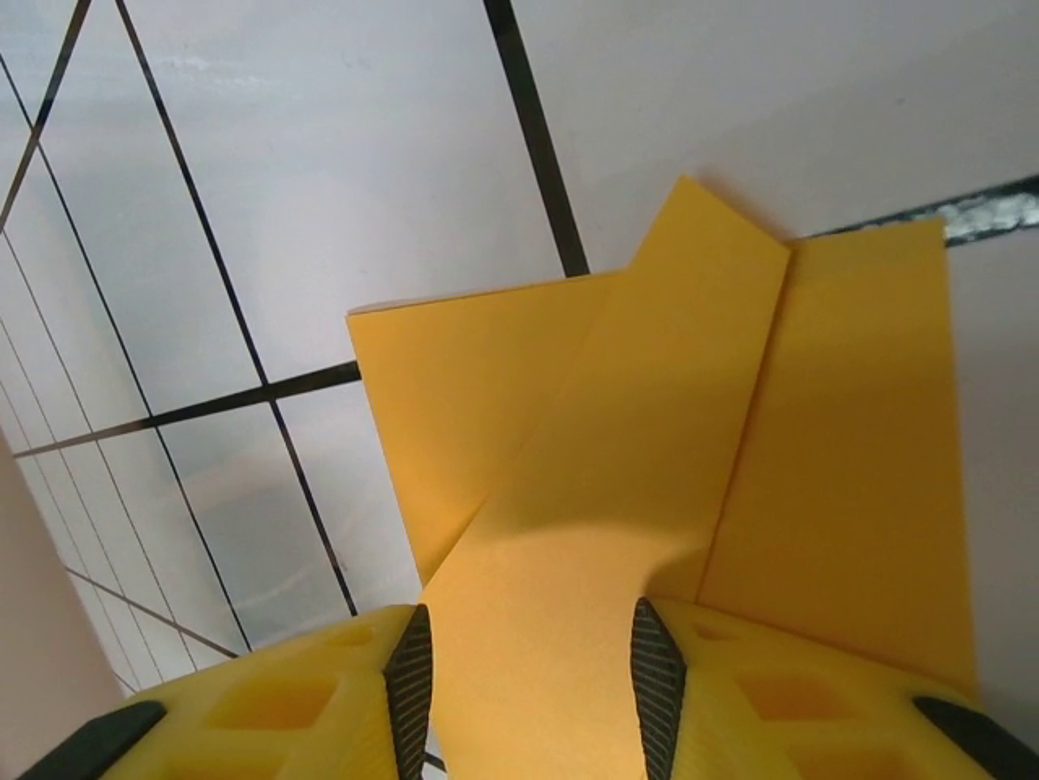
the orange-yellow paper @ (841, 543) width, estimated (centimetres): 2.2
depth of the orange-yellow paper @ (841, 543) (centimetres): 7.0
